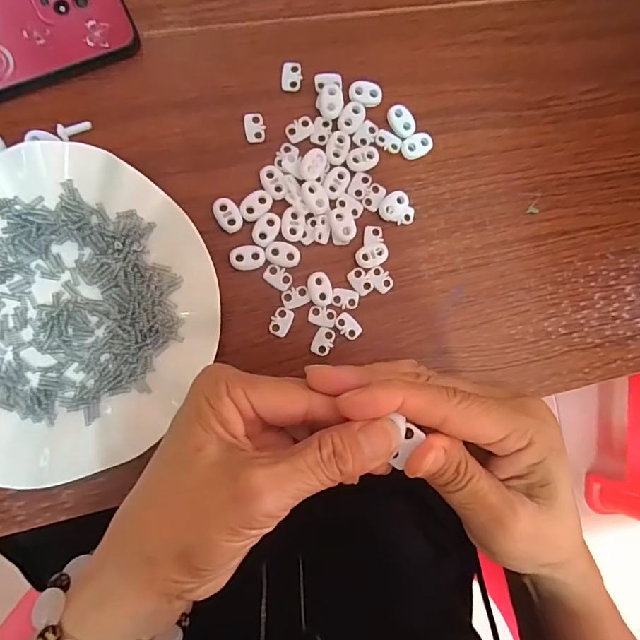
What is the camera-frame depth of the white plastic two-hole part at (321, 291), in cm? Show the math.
Edge pixels: (319, 271), (319, 306)
Actual size parallel to the image plane ~ 2.3 cm
Apparent size = 306 - 271 = 35 px
Focal length ~ 440 px
Depth = focal length * actual size / apparent size = 440 * 2.3 / 35 = 28.9 cm
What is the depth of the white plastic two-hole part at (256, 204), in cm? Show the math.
Edge pixels: (242, 216), (270, 195)
Actual size parallel to the image plane ~ 2.3 cm
Apparent size = sqrt((270 - 242)**2 + (216 - 195)**2) = 35 px
Depth = focal length * actual size / apparent size = 440 * 2.3 / 35 = 28.9 cm
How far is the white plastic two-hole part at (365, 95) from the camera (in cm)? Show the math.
Edge pixels: (348, 94), (382, 94)
Actual size parallel to the image plane ~ 2.3 cm
Apparent size = 382 - 348 = 34 px
Depth = focal length * actual size / apparent size = 440 * 2.3 / 34 = 29.8 cm
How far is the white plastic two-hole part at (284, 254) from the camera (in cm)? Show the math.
Edge pixels: (265, 254), (300, 254)
Actual size parallel to the image plane ~ 2.3 cm
Apparent size = 300 - 265 = 35 px
Depth = focal length * actual size / apparent size = 440 * 2.3 / 35 = 28.9 cm
